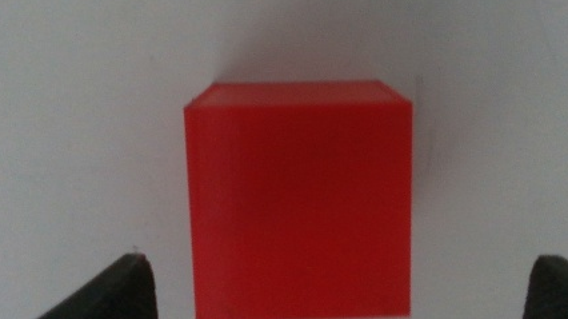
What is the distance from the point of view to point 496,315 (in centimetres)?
18.8

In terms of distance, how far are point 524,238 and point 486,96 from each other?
4.6 cm

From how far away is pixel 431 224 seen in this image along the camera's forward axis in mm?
182

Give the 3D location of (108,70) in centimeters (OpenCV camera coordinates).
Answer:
(-4.9, -2.5, 17.1)

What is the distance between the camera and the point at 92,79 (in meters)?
0.171

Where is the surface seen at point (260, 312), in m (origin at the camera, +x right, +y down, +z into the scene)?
(-0.005, 0.033, 0.132)

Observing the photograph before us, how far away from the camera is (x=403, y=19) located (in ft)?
0.554

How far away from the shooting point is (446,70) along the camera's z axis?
0.172 m

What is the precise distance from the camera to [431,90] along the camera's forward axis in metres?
0.173

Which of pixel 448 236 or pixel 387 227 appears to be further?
pixel 448 236

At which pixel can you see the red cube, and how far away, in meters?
[300, 208], 0.127 meters

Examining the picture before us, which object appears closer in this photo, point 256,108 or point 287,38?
point 256,108

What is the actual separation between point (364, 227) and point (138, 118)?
7.9cm

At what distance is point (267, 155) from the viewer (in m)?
0.125

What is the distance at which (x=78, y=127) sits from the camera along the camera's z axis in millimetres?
174

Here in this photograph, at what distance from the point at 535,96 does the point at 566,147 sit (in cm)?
1.8
